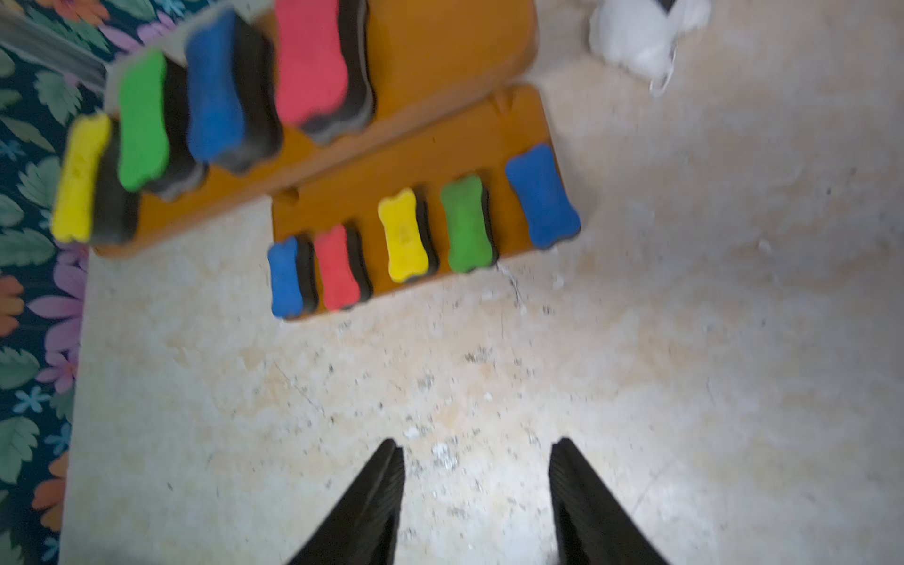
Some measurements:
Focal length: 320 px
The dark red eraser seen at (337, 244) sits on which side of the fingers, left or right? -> left
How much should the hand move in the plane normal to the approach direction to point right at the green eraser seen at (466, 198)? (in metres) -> left: 0.001 m / up: 0.027 m
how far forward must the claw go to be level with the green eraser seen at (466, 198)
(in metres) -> 0.184 m
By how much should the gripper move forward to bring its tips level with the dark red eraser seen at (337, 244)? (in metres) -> 0.201 m
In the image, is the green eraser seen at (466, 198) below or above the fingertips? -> above
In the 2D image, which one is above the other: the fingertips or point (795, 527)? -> the fingertips
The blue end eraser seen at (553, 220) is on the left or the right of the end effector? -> right
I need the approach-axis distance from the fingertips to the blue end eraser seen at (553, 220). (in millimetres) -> 154 mm
